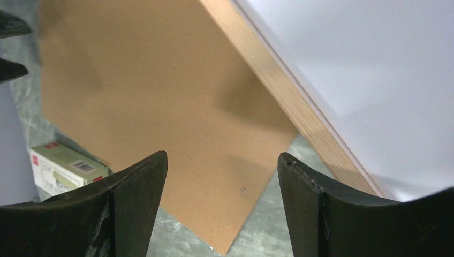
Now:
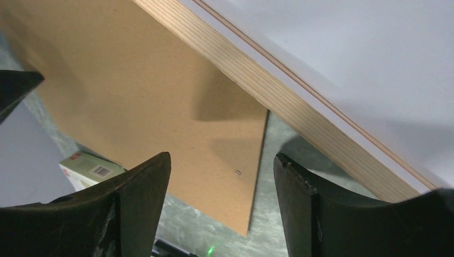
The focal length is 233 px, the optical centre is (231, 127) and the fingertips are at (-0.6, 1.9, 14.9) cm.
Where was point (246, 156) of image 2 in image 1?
[256, 176]
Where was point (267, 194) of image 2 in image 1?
[262, 214]
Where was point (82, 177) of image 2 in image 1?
[58, 168]
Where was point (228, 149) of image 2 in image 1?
[242, 167]
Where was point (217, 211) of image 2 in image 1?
[203, 226]
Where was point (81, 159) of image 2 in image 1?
[59, 150]
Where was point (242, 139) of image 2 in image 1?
[258, 159]
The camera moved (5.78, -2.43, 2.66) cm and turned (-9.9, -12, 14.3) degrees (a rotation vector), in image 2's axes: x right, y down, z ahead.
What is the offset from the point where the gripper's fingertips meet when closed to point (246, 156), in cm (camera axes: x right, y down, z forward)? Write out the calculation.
In image 1: (256, 176)
Lens distortion: small
Without the rotation = (256, 176) rotated by (9.9, 12, -14.3) degrees = (313, 123)
Shift in x = 313 - 246 = 67 px
Pixels from centre = 313 - 231 = 82 px
Depth = (focal length · move right - pixels from centre · move ahead) / shift = (233 · 5.78 - 82 · 2.66) / 67 = (1346.74 - 218.12) / 67 = 1128.62 / 67 = 16.8 cm
Right of the camera = (x - centre x) · depth / focal length = (246 - 231) · 16.8 / 233 = 1.1 cm
Down from the camera = (y - centre y) · depth / focal length = (156 - 127) · 16.8 / 233 = 2.1 cm
Offset = (right, down, depth) - fingertips = (1.1, 2.1, 16.8) - (-0.6, 1.9, 14.9) = (1.7, 0.2, 1.9) cm
Between the fingers? maybe
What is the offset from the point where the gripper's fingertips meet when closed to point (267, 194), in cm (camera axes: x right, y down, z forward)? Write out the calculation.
In image 1: (262, 214)
Lens distortion: small
Without the rotation = (262, 214) rotated by (9.9, 12, -14.3) degrees = (327, 158)
Shift in x = 327 - 267 = 60 px
Pixels from centre = 327 - 231 = 96 px
Depth = (focal length · move right - pixels from centre · move ahead) / shift = (233 · 5.78 - 96 · 2.66) / 60 = (1346.74 - 255.36) / 60 = 1091.38 / 60 = 18.2 cm
Right of the camera = (x - centre x) · depth / focal length = (267 - 231) · 18.2 / 233 = 2.8 cm
Down from the camera = (y - centre y) · depth / focal length = (194 - 127) · 18.2 / 233 = 5.2 cm
Offset = (right, down, depth) - fingertips = (2.8, 5.2, 18.2) - (-0.6, 1.9, 14.9) = (3.4, 3.3, 3.3) cm
Between the fingers? no
